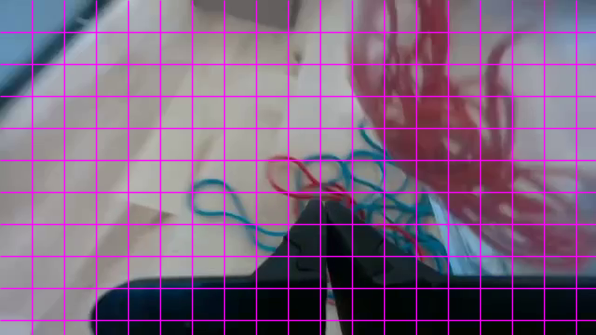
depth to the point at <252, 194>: 208 mm.
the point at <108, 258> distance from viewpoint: 174 mm.
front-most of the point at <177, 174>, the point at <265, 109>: The point at <177, 174>.
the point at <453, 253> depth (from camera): 206 mm.
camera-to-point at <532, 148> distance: 276 mm.
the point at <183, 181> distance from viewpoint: 205 mm.
